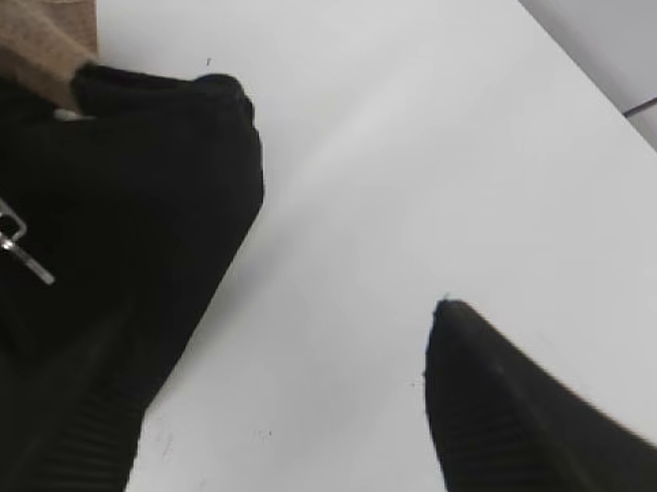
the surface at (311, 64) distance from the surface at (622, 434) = 29.8 centimetres
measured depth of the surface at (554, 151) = 37.8 centimetres
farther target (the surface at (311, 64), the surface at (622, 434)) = the surface at (311, 64)
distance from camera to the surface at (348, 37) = 35.9 centimetres
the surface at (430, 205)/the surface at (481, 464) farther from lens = the surface at (430, 205)
